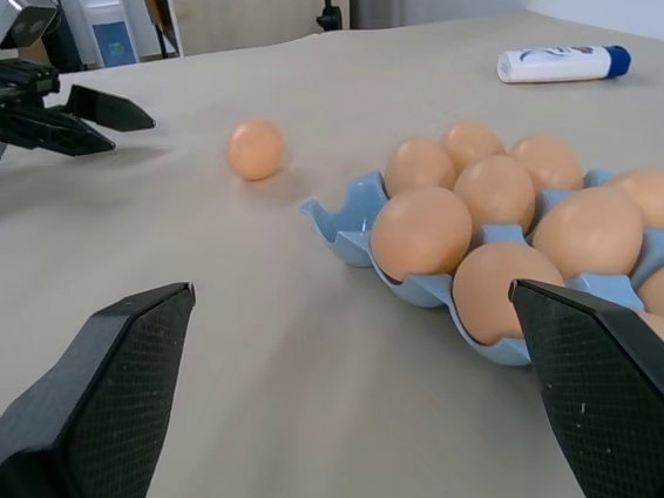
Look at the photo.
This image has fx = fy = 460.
Measured from the camera, is the loose egg at (255, 149) farther than the carton at (345, 217)?
A. No
B. Yes
B. Yes
how about the spot at (482, 294), is it farther than 0.34 metres from the camera
A. Yes
B. No
B. No
What distance is there between the carton at (345, 217) and the spot at (651, 475)?
A. 0.208 metres
B. 0.129 metres
A. 0.208 metres
Nearer to camera: the spot at (528, 89), or the spot at (266, 424)?
A. the spot at (528, 89)
B. the spot at (266, 424)
B. the spot at (266, 424)
